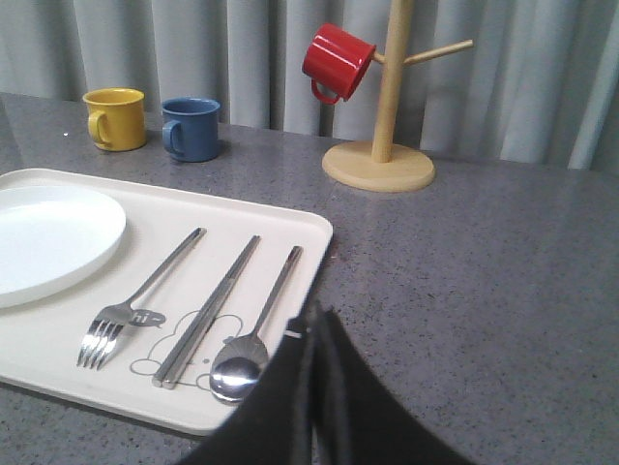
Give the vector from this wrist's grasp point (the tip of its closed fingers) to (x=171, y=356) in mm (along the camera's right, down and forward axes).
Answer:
(-94, 59, 205)

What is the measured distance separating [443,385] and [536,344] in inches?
3.53

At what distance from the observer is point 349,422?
70 millimetres

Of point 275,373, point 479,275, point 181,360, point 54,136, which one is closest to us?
point 275,373

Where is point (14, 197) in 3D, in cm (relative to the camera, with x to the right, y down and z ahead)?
(-29.4, -2.4, 48.5)

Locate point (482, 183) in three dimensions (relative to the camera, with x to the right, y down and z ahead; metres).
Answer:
(0.223, -0.048, 0.607)

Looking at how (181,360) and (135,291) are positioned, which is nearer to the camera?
(181,360)

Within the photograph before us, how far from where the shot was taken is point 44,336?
1.107 ft

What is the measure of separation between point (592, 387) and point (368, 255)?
0.659ft

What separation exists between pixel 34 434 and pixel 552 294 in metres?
0.395

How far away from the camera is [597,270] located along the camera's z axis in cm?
44.6

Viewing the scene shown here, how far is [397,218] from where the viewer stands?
20.33 inches

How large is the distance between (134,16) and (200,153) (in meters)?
0.307

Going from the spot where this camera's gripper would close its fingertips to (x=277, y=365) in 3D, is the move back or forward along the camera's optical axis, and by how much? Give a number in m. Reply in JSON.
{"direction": "back", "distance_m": 0.028}

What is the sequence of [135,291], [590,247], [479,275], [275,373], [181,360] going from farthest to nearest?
[590,247] → [479,275] → [135,291] → [181,360] → [275,373]

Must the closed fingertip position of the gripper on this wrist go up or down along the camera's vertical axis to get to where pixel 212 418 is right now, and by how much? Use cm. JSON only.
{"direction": "down", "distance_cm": 8.5}

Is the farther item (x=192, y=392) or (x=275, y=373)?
(x=192, y=392)

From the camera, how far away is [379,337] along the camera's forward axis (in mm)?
355

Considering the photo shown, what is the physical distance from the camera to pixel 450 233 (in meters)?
0.493

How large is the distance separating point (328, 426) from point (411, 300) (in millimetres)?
331

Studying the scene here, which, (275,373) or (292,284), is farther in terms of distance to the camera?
(292,284)

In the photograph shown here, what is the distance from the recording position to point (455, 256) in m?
0.456

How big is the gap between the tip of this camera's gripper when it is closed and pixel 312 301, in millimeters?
273

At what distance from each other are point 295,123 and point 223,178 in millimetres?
212

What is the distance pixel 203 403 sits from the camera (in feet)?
0.968

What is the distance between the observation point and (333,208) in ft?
1.735

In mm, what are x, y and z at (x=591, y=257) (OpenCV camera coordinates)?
(276, 35, 466)
